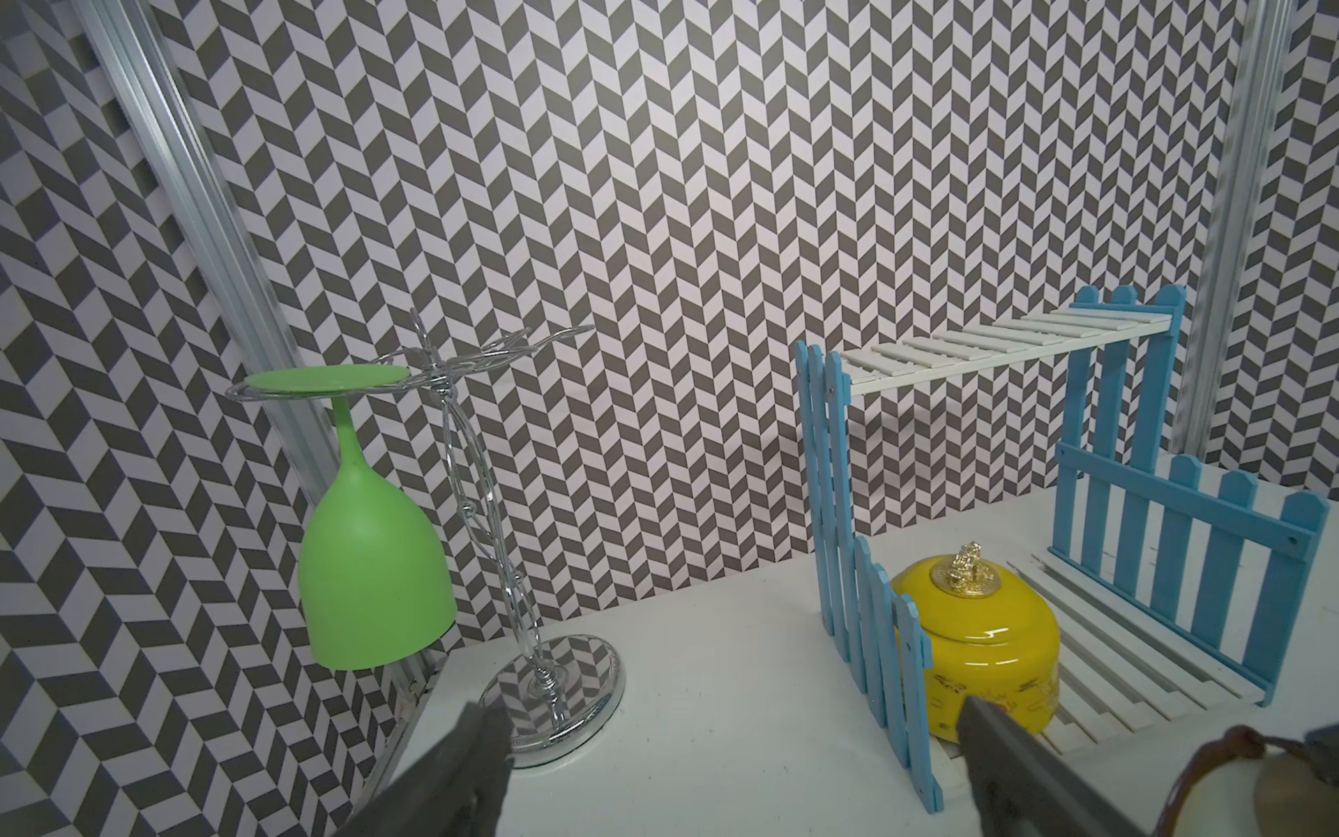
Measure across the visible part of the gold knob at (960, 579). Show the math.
Physical size ≈ 3.9 cm
Edges: (944, 591), (987, 562)
Size in the image = sqrt((987 - 944)^2 + (591 - 562)^2) = 52 px
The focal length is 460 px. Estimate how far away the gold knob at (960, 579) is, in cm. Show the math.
Depth = focal length * physical size / size in the image = 460 * 3.9 / 52 = 34.5 cm
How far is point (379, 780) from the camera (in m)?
0.451
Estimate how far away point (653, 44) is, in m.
0.465
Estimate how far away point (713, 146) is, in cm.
50.4
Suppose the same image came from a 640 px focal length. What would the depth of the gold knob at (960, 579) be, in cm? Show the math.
Depth = focal length * physical size / size in the image = 640 * 3.9 / 52 = 48.0 cm
